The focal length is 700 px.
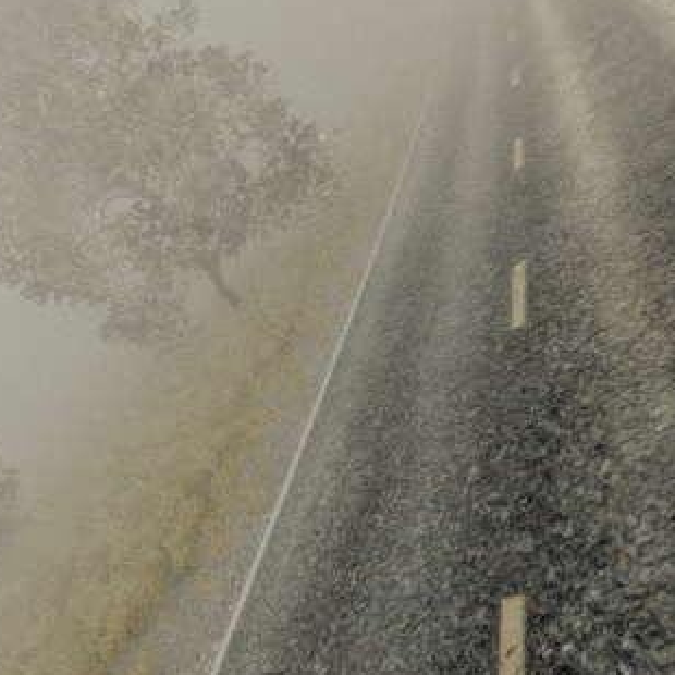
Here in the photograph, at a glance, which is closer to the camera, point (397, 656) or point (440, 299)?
point (397, 656)

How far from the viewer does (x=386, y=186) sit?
65.1 feet

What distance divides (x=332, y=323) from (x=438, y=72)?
63.7ft

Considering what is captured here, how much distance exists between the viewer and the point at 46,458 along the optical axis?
29.1 m

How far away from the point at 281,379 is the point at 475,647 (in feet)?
28.5

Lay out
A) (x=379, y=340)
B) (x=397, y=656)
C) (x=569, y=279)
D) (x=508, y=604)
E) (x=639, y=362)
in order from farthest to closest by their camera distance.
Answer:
1. (x=379, y=340)
2. (x=569, y=279)
3. (x=639, y=362)
4. (x=397, y=656)
5. (x=508, y=604)

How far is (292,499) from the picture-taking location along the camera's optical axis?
8725 millimetres

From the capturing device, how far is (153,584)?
9543mm

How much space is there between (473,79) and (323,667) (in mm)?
19352

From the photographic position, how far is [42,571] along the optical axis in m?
14.2

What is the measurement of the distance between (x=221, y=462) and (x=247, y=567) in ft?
13.4

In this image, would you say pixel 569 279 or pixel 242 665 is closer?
pixel 242 665

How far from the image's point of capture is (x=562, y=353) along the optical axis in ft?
22.2

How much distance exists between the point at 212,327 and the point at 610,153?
1436 centimetres

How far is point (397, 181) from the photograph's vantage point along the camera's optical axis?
1967 centimetres

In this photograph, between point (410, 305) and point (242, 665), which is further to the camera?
point (410, 305)

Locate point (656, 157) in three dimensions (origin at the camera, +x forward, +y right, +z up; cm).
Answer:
(858, 358, 207)

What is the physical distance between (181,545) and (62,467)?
55.2 ft

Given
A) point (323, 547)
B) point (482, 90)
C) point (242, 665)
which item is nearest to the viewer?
point (242, 665)

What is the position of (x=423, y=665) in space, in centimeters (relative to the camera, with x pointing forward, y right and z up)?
(498, 56, -228)

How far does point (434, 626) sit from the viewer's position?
17.1ft

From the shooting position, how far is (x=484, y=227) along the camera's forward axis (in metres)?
10.9

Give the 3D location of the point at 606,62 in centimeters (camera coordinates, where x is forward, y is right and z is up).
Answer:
(1293, 458, 482)
